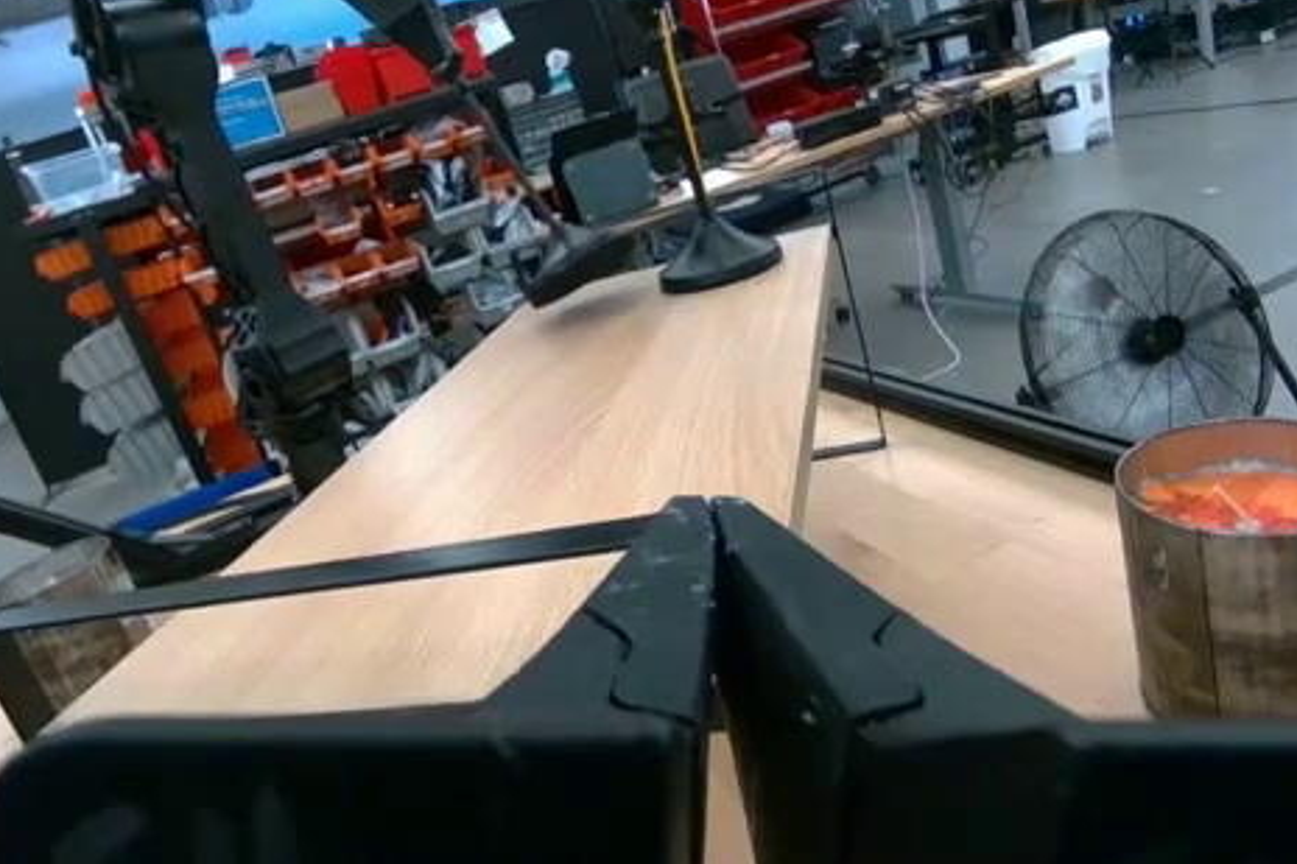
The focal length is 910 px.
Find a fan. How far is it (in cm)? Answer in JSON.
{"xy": [1147, 345], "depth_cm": 176.6}
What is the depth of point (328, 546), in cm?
31.2
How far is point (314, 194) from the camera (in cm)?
254.3
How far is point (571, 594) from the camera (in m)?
0.230
